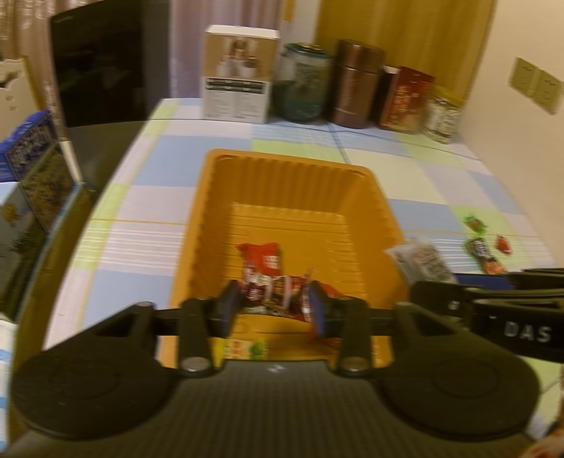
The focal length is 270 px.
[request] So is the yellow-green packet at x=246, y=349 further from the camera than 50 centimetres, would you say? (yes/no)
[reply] no
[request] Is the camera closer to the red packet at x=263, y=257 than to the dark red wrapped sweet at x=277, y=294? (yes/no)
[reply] no
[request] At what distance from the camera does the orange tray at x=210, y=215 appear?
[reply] 26.0 centimetres
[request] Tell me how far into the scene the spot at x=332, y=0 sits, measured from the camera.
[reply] 43.4 centimetres
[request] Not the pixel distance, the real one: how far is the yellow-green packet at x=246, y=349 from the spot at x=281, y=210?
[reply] 19.2 centimetres
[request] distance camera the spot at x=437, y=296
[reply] 13.8 centimetres
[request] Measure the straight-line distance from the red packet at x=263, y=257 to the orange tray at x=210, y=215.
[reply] 6.6 centimetres
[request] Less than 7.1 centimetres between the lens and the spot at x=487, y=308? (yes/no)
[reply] no
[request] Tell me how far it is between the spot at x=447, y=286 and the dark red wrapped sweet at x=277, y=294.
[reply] 9.9 centimetres
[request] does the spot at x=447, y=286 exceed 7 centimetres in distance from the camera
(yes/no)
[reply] yes
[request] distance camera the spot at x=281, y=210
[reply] 35.4 centimetres
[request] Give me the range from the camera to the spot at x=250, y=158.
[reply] 31.7 centimetres
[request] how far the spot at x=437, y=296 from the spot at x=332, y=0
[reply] 61.7 centimetres
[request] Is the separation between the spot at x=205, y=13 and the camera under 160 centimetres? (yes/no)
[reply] yes
